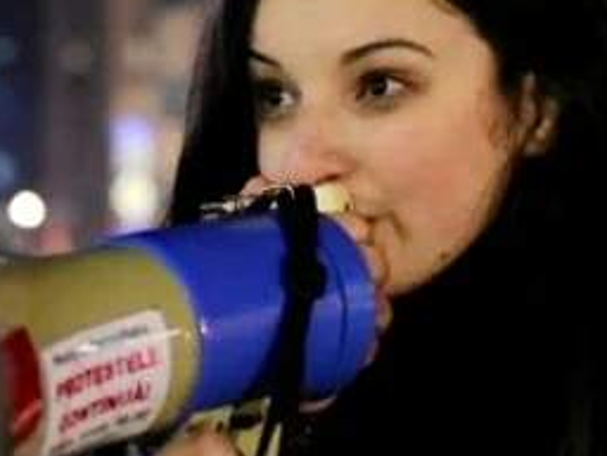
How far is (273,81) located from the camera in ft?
7.31

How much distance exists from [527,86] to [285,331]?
424 millimetres

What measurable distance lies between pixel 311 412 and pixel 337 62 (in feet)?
0.96

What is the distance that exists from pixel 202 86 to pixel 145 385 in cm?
66

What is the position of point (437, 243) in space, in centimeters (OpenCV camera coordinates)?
(11, 1, 220)

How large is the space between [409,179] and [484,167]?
0.28 ft

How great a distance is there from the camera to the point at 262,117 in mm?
2254

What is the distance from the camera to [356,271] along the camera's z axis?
6.63 ft

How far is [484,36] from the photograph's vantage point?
2.21 metres

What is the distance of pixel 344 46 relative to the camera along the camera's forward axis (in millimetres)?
2160

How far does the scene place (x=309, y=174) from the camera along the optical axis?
2130mm

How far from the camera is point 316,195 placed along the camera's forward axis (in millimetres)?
2084

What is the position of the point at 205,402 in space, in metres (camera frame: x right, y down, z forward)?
(-0.07, 0.13, 1.89)

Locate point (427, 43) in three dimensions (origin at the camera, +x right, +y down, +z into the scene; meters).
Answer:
(0.10, -0.15, 2.17)

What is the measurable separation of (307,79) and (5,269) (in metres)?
0.52

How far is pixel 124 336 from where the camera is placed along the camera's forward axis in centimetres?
180

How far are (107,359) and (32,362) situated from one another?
4.1 inches

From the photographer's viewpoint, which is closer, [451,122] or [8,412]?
[8,412]

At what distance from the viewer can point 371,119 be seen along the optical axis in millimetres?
2147

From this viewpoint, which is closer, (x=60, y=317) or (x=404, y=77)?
(x=60, y=317)
